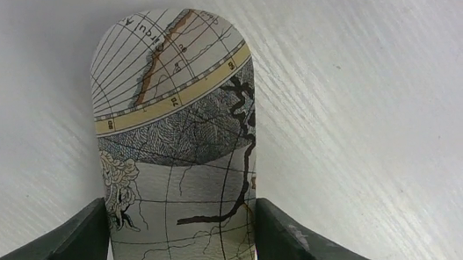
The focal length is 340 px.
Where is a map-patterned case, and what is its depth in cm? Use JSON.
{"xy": [177, 152], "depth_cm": 12.2}
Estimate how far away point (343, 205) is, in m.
0.172
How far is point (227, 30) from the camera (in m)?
0.116
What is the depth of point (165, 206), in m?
0.127
